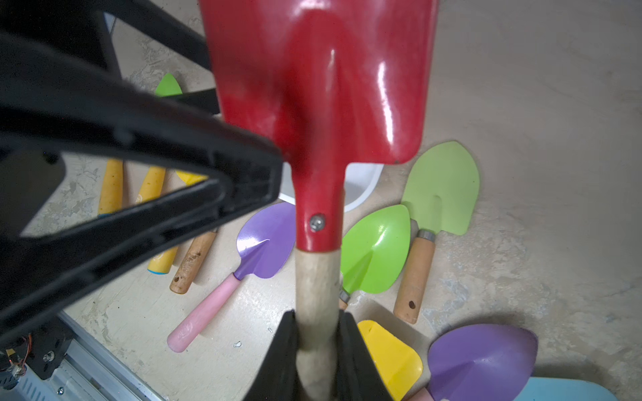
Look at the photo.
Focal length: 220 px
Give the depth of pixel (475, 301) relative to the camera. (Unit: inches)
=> approx. 9.6 inches
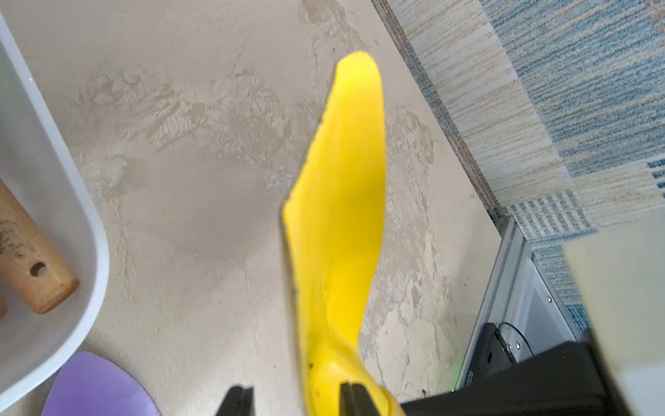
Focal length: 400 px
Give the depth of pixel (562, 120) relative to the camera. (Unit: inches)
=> approx. 22.5 inches
